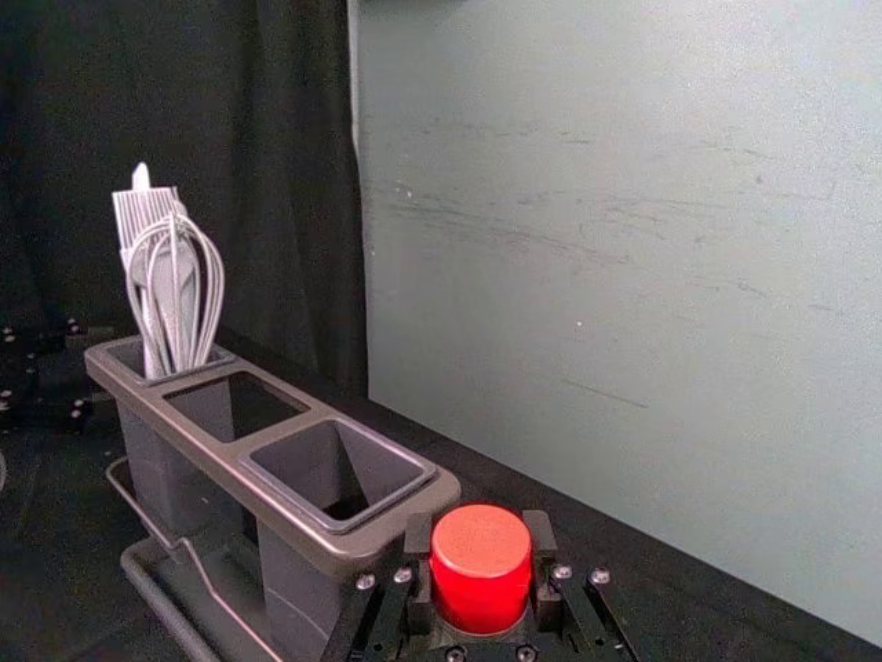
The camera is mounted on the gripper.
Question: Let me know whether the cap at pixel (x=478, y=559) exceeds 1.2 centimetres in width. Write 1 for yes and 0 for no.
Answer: 1

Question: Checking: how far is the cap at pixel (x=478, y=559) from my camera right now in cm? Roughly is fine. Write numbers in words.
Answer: fourteen centimetres

